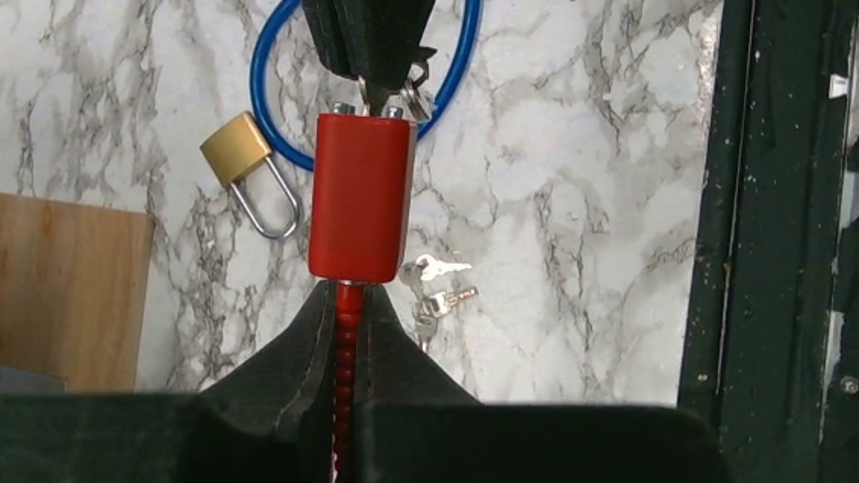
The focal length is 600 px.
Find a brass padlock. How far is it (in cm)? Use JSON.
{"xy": [238, 147], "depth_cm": 52.0}
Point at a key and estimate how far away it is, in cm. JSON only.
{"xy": [437, 305], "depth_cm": 48.4}
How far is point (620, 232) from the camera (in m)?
0.45
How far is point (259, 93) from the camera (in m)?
0.53
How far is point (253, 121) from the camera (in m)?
0.52
